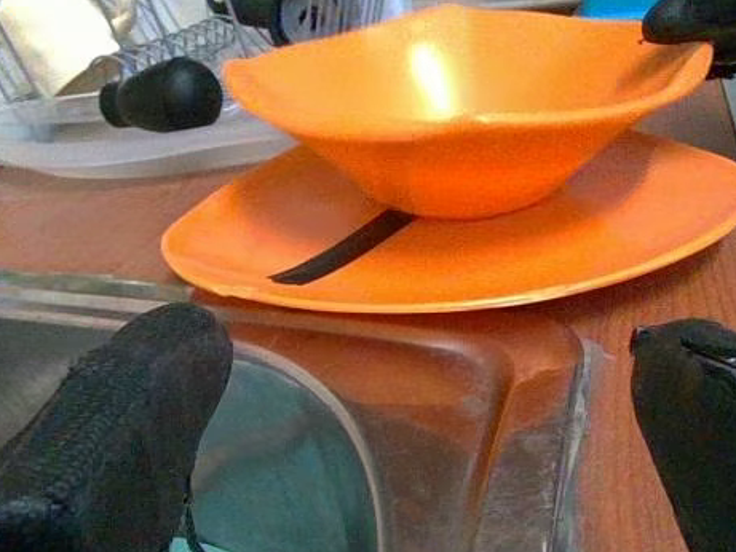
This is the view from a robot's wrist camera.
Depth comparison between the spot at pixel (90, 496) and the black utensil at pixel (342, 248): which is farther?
black utensil at pixel (342, 248)

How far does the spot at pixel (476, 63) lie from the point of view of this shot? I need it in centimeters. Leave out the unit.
35.6

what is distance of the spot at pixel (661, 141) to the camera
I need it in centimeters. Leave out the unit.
29.5

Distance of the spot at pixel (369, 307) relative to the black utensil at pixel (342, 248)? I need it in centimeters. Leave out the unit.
6.7

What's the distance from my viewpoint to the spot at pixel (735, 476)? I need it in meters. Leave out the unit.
0.073

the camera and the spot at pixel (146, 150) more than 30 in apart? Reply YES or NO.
NO

